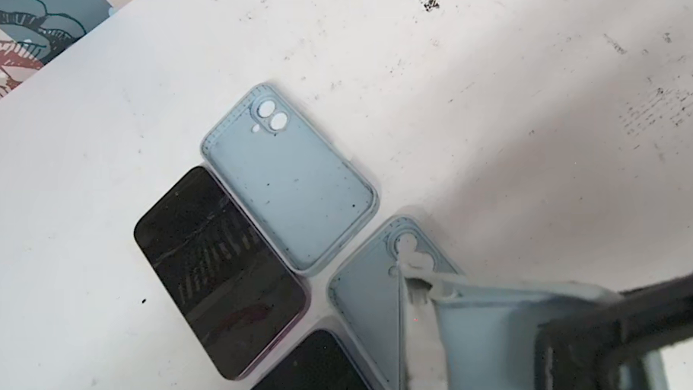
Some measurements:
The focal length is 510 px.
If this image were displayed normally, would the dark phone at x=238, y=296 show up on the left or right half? left
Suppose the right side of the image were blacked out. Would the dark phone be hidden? no
